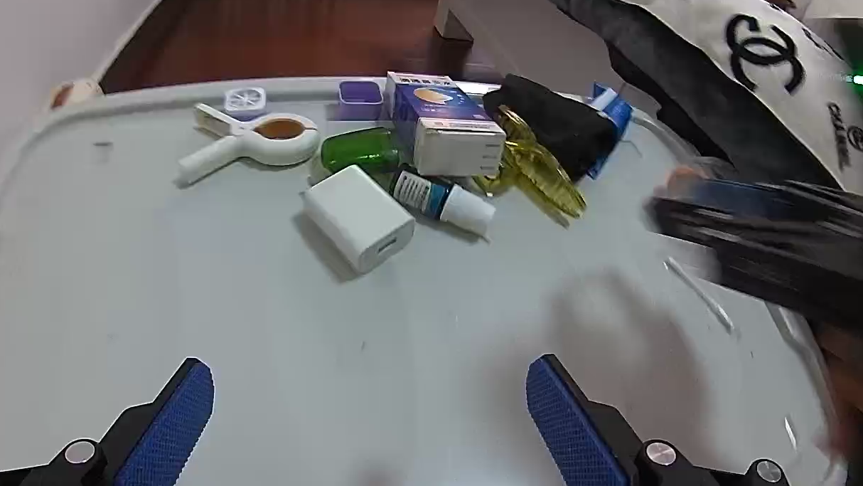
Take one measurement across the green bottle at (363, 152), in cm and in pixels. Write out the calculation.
Physical size ≈ 4.7 cm
Opposite edges: (321, 157), (398, 148)
Size in the image = √((398 − 321)² + (157 − 148)²) = 78 px
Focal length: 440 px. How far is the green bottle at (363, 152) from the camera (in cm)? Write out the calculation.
Distance = focal length × physical size ÷ size in the image = 440 × 4.7 ÷ 78 = 26.5 cm
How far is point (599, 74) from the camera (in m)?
0.60
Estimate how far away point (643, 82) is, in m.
0.46
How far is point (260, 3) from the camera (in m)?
1.44
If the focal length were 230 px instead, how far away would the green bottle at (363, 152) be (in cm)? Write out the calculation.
Distance = focal length × physical size ÷ size in the image = 230 × 4.7 ÷ 78 = 13.9 cm
